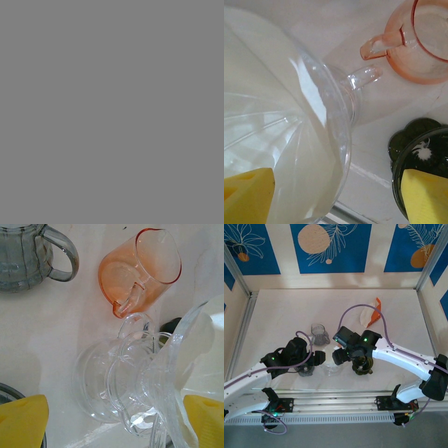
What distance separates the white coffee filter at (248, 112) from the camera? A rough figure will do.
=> The scene depth at the white coffee filter at (248, 112) is 24 centimeters.
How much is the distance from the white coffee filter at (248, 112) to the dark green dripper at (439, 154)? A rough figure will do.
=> The straight-line distance between the white coffee filter at (248, 112) and the dark green dripper at (439, 154) is 25 centimeters.
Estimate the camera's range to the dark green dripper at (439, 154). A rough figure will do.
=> From the viewpoint of this photo, the dark green dripper at (439, 154) is 23 centimeters away.
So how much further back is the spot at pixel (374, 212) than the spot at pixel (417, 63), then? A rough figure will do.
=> Taking the spot at pixel (417, 63) as the reference, the spot at pixel (374, 212) is farther away by 4 centimeters.
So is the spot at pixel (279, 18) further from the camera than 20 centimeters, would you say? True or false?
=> True.
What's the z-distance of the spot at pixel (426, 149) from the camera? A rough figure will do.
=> The scene depth at the spot at pixel (426, 149) is 24 centimeters.
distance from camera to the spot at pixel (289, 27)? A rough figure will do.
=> The picture puts the spot at pixel (289, 27) at a depth of 25 centimeters.
